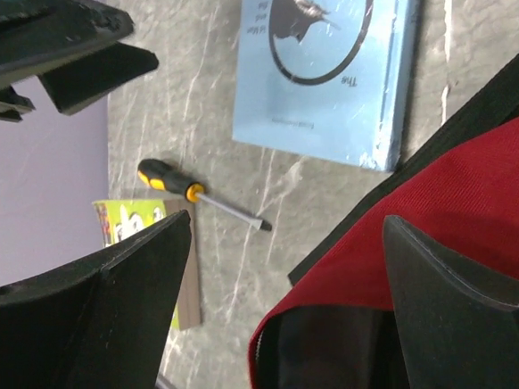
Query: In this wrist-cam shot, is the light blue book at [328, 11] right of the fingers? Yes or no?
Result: yes
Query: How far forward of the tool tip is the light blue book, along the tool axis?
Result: Close to 6.0 inches.
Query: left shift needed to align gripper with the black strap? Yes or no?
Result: no
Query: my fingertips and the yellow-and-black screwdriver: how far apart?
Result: Close to 10.9 inches.
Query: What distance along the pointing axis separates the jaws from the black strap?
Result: 2.5 inches in the pointing direction.
